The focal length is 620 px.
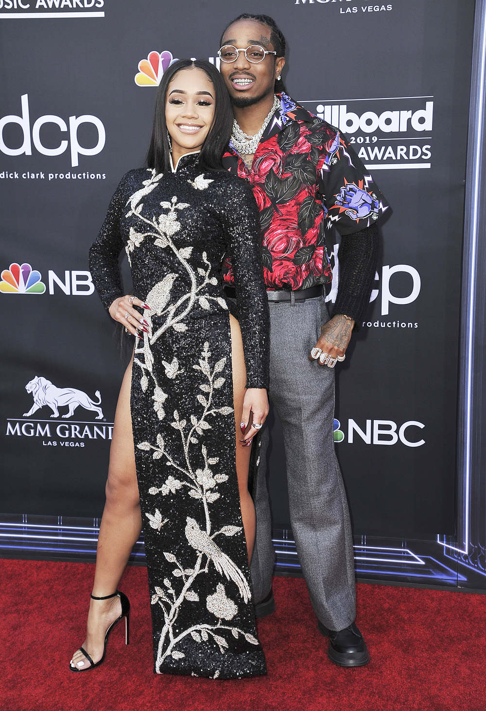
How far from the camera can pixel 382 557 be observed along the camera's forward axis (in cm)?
248

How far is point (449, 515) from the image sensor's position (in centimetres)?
244

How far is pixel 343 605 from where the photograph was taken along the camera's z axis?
193 centimetres

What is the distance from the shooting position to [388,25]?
7.00 feet

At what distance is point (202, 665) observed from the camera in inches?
70.6

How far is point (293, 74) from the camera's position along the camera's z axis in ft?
7.34

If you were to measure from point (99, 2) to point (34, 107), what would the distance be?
457 millimetres

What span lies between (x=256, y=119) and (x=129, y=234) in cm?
53

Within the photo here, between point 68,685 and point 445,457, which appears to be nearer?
point 68,685

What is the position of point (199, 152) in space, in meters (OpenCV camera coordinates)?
(-0.12, -0.55, 1.66)

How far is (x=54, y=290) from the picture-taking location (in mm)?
2529

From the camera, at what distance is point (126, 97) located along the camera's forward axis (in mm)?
2342

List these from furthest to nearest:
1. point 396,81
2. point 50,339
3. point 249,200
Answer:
point 50,339, point 396,81, point 249,200

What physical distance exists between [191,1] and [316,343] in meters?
1.38

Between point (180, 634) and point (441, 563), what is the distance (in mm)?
1148

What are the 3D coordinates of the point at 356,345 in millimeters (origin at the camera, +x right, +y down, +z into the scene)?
(442, -41, 2396)

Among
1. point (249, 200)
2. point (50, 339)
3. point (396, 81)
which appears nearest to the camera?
point (249, 200)

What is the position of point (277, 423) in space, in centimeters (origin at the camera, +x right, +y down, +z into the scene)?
(14, 28, 255)

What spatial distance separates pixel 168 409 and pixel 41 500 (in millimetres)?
1319

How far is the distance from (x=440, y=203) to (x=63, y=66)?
4.94 ft

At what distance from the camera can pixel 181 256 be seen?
1607 mm

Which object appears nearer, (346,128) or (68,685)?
(68,685)

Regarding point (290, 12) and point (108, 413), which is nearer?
point (290, 12)
